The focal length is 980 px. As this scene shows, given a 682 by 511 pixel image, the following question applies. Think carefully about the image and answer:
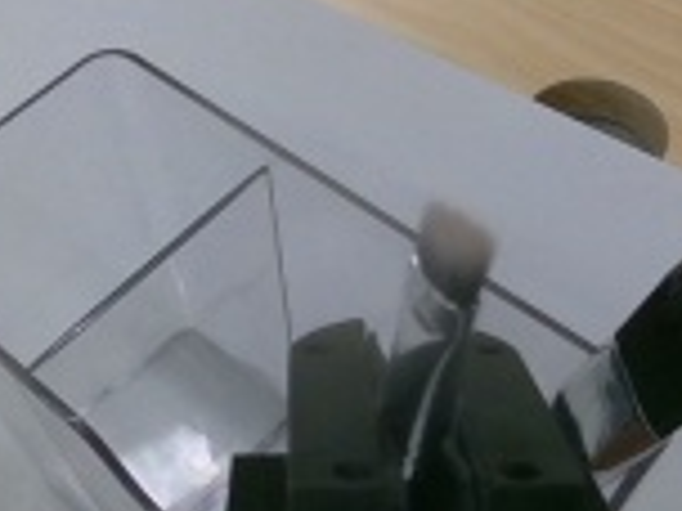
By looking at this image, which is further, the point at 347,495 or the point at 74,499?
the point at 74,499

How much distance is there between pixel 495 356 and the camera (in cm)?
10.1

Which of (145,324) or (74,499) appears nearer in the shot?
(145,324)

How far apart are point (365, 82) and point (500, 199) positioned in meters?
0.064

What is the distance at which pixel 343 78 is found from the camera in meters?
0.328

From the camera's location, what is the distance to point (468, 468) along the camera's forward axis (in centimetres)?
8.1

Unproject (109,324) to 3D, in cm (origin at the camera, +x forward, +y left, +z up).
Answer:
(16.3, 3.9, -1.2)

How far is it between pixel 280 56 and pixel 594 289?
0.438ft

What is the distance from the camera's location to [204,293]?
18.3 centimetres

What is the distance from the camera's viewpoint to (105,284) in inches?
8.85

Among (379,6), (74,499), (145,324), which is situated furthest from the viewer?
(379,6)

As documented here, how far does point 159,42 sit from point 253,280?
0.173 m

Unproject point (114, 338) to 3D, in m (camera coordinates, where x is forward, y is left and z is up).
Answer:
(0.166, 0.039, -0.014)

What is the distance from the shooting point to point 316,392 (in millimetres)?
92

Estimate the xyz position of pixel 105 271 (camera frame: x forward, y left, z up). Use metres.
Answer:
(0.223, 0.054, -0.004)

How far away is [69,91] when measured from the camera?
0.189m

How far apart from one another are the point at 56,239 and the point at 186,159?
0.111 feet

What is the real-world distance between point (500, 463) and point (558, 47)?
309mm

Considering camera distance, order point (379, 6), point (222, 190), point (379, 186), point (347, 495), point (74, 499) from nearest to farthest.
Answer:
point (347, 495), point (222, 190), point (74, 499), point (379, 186), point (379, 6)

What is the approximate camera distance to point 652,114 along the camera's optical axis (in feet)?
1.130

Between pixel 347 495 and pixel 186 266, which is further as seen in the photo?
pixel 186 266

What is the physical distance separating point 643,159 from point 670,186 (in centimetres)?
1.3

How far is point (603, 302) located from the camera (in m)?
0.272
